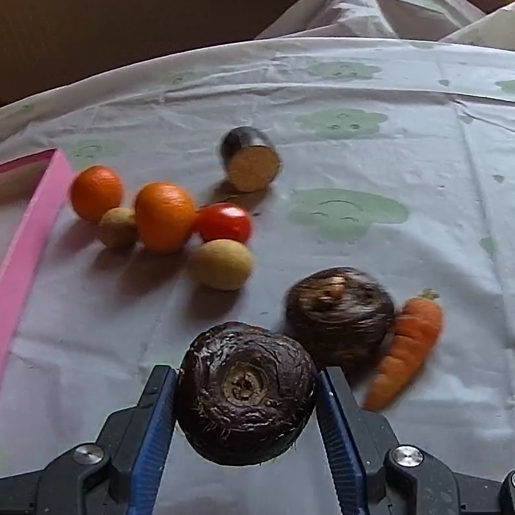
**How far does the dark round root near (246, 394) sit from the red tomato near (224, 222) (inches)? Use a full sentence.**
The 3D distance between the red tomato and the dark round root comes to 4.8 inches.

**For my lab report, what is the width of the dark round root (inches)? Use a full sentence.**
A gripper closing on the dark round root needs an opening of about 1.5 inches.

**Tell me which of the dark round root and the small carrot is more distant from the lens. Use a full sentence.**
Of the dark round root and the small carrot, the one sitting further away is the small carrot.

